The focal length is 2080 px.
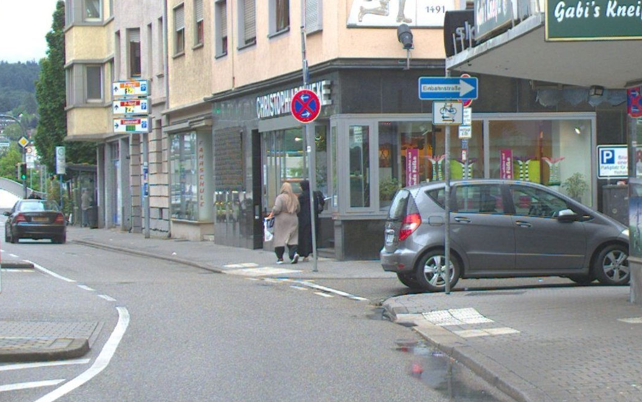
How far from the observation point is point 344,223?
4241cm

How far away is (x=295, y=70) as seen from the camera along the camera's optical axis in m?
46.1

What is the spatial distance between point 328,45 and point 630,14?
23.9 meters

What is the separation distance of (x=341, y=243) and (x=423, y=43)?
513cm

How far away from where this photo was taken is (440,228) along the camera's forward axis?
29.4 meters

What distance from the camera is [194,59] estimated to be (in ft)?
204

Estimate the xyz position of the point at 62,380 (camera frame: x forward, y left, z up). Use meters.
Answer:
(16.39, 2.03, -1.39)

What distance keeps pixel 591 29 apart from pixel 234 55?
36465 mm

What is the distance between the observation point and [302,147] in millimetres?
45632

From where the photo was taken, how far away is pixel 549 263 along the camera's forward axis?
29.5 meters

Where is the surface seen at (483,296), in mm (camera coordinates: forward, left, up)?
(27234, -2130, -1248)

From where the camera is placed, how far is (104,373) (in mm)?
17278

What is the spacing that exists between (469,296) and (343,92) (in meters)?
13.4

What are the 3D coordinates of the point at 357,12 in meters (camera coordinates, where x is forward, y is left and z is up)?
(39.68, -0.69, 3.55)

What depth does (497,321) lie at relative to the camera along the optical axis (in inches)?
908

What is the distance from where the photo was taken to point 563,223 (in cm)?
2961

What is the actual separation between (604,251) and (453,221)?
2.21m

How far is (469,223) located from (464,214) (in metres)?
1.28
